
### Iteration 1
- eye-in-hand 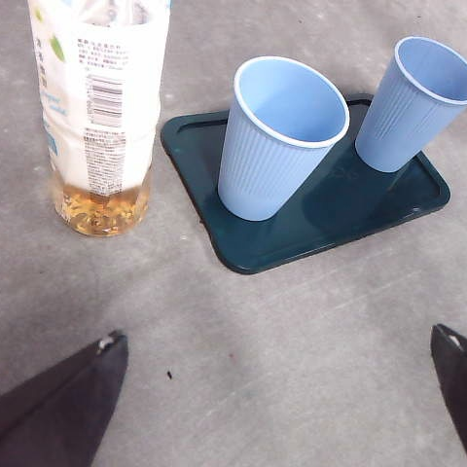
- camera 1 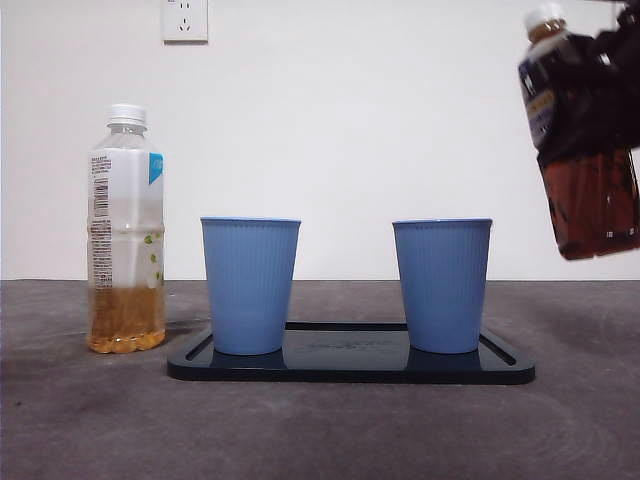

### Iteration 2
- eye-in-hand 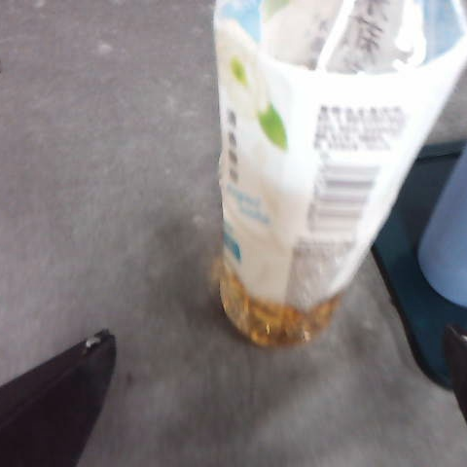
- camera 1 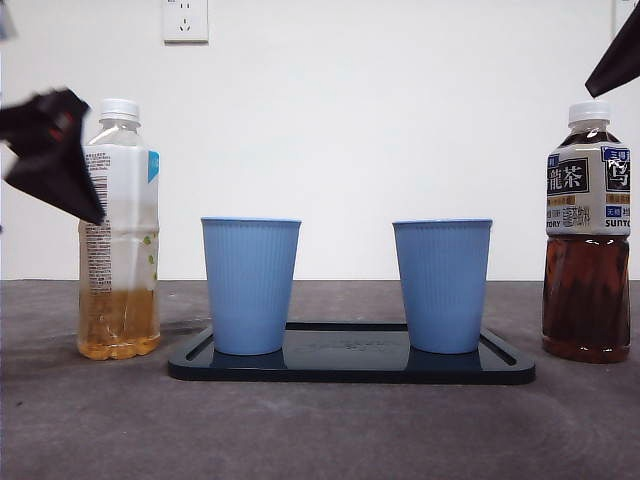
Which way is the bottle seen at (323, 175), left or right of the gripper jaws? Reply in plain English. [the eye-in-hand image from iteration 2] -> I'd say right.
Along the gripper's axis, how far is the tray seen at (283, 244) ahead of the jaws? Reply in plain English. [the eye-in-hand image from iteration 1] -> Around 236 mm forward.
